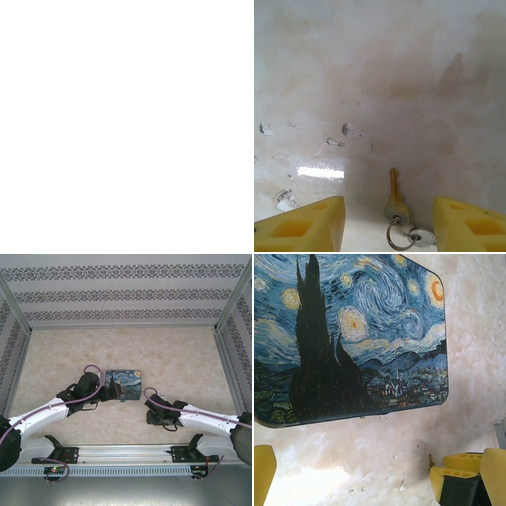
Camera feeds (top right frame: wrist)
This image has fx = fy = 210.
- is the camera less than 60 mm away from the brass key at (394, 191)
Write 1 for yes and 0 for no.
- 0
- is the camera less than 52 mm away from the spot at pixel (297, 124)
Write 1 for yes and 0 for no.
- 0
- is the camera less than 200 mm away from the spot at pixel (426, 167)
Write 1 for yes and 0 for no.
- 1
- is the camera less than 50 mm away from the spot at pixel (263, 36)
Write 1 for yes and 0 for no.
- 0
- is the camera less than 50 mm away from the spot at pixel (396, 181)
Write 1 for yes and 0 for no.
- 0
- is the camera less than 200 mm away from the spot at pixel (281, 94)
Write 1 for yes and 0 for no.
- 1
